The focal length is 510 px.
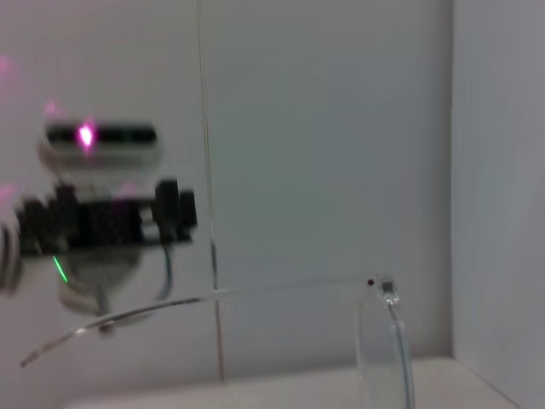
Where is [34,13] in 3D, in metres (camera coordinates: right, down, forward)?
(-0.305, -0.241, 0.650)

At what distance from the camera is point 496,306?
2.309 ft

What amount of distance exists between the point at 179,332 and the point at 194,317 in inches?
1.21

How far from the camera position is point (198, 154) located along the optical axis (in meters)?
0.703

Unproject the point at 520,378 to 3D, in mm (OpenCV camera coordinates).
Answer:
(313, 224, 673)

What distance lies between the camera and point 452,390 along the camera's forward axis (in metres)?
0.735

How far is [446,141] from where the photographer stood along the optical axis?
29.84 inches

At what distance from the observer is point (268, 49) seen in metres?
0.695

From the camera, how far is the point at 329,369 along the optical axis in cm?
78.3

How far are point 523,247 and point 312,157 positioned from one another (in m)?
0.293

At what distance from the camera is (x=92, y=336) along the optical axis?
0.722 metres

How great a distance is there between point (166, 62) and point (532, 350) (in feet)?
1.937

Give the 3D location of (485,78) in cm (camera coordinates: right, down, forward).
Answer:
(26.9, -16.5, 67.6)

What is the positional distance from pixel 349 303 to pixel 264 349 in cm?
14.3

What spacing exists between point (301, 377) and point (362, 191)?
29.5cm

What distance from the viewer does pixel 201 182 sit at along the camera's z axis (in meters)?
0.710

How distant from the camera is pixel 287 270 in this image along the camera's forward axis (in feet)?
2.457

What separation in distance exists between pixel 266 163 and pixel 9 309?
400 mm
